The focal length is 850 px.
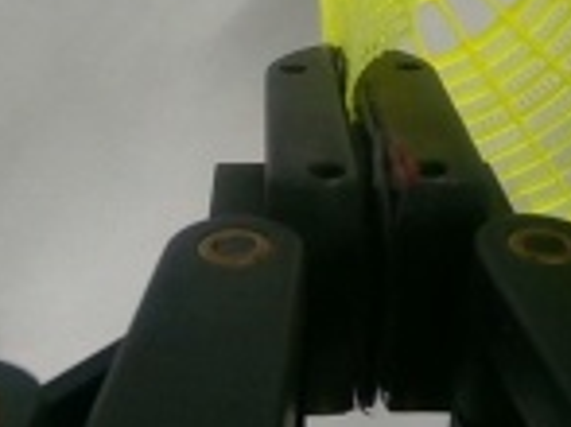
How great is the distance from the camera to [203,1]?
0.592ft

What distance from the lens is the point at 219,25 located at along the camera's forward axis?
0.597 ft

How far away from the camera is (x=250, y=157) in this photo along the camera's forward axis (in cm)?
19.0

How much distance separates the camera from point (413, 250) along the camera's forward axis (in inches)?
3.02

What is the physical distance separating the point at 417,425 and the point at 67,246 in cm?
9.7

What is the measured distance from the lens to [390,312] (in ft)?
0.255

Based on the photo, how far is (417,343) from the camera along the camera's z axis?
0.078 m

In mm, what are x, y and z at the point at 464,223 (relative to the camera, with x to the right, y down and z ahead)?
(16, 1, 77)

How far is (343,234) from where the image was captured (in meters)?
0.078

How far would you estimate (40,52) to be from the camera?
175mm

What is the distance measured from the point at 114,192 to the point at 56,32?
3.6cm

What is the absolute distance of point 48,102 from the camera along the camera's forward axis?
17.7 cm

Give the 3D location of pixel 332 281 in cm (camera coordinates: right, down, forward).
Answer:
(0.4, 0.6, 7.9)

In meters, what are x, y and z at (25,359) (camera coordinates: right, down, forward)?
(-0.057, 0.032, 0.188)
